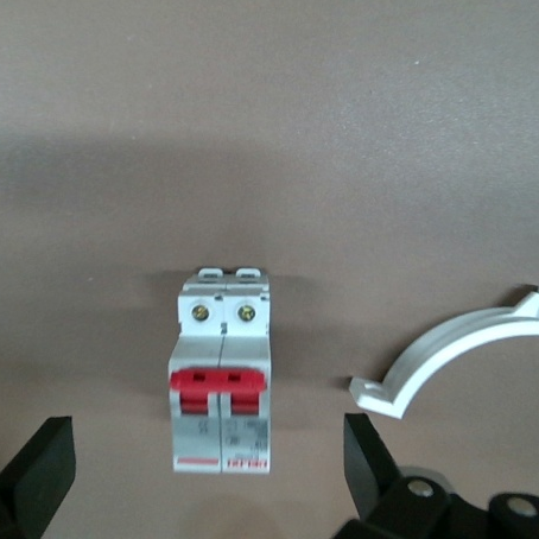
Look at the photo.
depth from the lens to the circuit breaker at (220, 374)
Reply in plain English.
Around 6 in.
